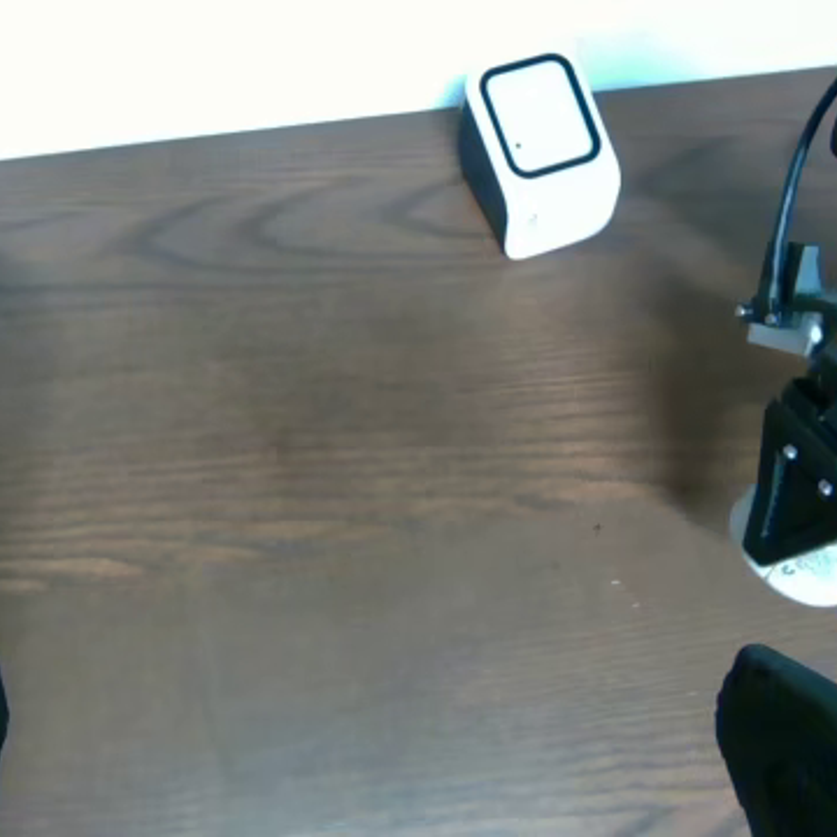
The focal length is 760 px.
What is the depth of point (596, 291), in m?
0.560
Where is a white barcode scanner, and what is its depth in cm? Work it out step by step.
Pixel: (540, 161)
Edge pixels: (500, 66), (571, 243)
Size in the image = √((571 − 500)² + (243 − 66)²) = 191 px
Actual size ≈ 13.5 cm
Depth = focal length × actual size ÷ size in the image = 760 × 13.5 ÷ 191 = 53.7 cm
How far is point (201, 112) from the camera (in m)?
0.601
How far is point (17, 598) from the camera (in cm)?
46.9
